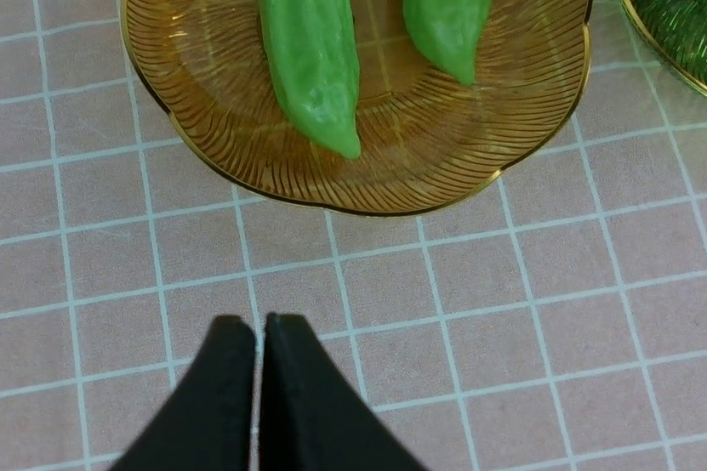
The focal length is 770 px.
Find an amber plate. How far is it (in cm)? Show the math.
Location: (446, 133)
Edge pixels: (125, 40), (589, 40)
Span in the image = 589 - 125 = 464 px
Actual span ≈ 24.3 cm
Distance from the camera = focal length * actual span / span in the image = 770 * 24.3 / 464 = 40.3 cm
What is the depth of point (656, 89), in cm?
43.3
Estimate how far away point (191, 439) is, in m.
0.080
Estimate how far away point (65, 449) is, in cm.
39.0
